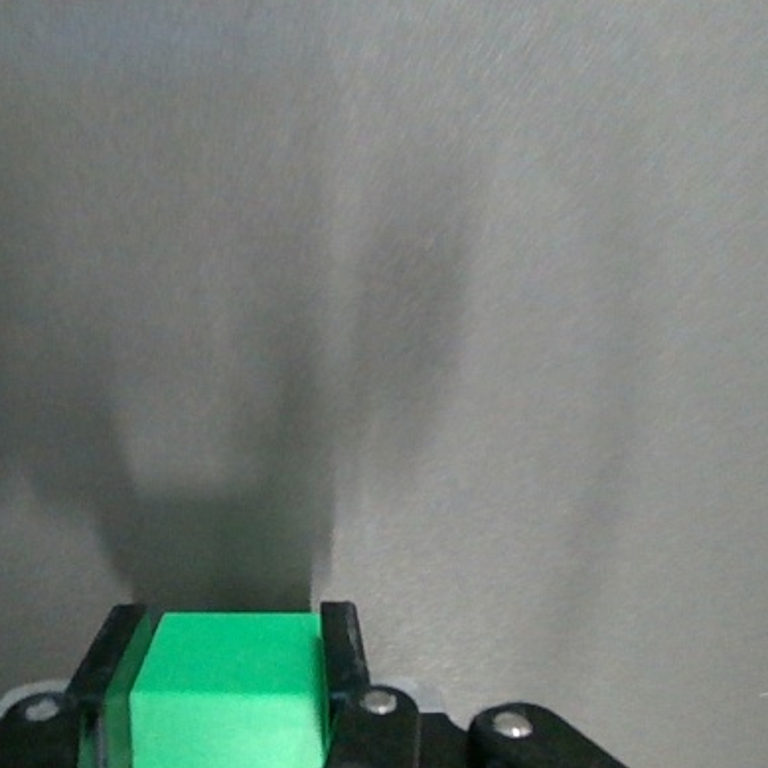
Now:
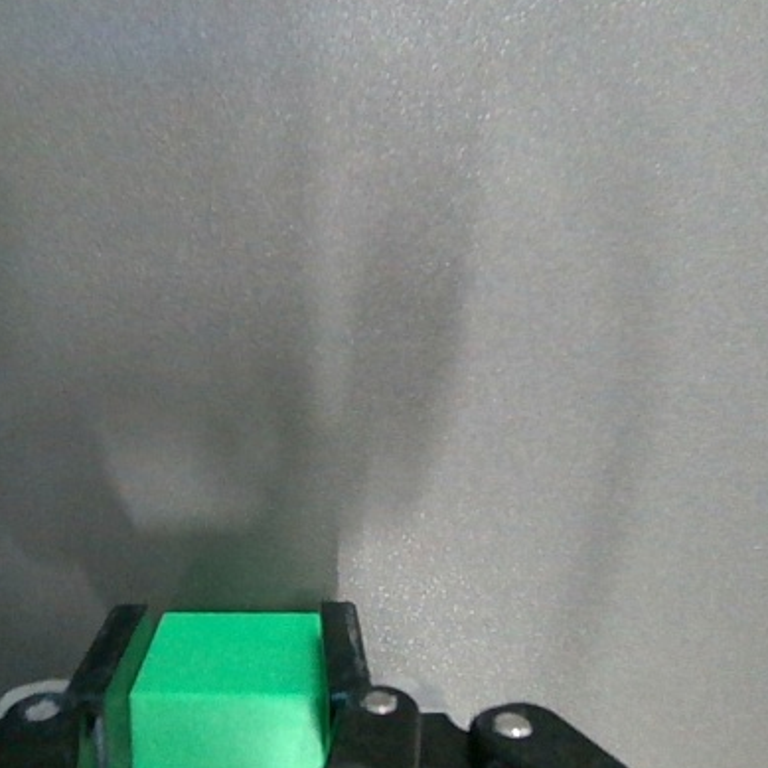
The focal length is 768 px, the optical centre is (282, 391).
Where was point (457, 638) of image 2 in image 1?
[453, 629]
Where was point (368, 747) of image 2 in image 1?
on the gripper
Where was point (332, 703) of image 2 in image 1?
on the gripper
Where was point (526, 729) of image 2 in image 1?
on the gripper
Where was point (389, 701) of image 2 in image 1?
on the gripper
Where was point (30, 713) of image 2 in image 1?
on the gripper
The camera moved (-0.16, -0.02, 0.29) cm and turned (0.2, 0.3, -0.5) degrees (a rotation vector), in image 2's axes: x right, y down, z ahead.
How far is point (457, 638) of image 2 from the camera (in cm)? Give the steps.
In image 1: (453, 629)
Lens distortion: small
Without the rotation = (453, 629) rotated by (-0.2, -0.3, 0.5) degrees = (447, 633)
Shift in x = 447 - 457 = -10 px
Pixels from centre = 447 - 282 = 165 px
Depth = (focal length · move right - pixels from centre · move ahead) / shift = (768 · (-0.16) - 165 · 0.29) / (-10) = (-122.88 - 47.85) / (-10) = -170.73 / (-10) = 17.1 cm
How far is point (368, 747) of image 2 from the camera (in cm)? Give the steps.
In image 1: it moves with the camera, so can't triangulate
Depth by eye ≈ 10.3 cm
